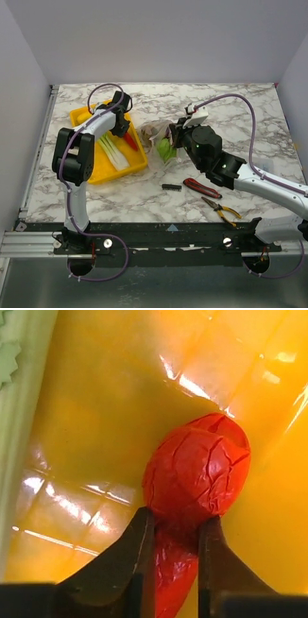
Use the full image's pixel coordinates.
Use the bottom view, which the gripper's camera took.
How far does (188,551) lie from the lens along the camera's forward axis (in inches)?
5.56

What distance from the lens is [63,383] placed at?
0.137 meters

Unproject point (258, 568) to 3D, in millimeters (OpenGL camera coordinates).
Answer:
(41, -41, -142)

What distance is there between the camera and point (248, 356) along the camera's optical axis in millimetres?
147

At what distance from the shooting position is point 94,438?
148 mm

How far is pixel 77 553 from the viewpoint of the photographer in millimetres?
170

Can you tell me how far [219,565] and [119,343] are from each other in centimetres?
8.7

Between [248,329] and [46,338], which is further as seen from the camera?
[248,329]

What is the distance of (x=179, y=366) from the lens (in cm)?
14.3

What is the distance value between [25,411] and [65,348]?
2.7 cm

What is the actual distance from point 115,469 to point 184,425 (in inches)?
1.43

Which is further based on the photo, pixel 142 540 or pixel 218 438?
pixel 218 438

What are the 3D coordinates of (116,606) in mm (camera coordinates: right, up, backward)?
(-7, -26, -67)

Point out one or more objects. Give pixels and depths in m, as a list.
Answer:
- red toy pepper (197,471): 0.126 m

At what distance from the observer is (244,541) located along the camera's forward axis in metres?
0.154

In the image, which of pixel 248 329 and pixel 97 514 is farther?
pixel 97 514

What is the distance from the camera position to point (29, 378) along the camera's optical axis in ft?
0.385

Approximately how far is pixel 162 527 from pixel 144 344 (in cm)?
6.8
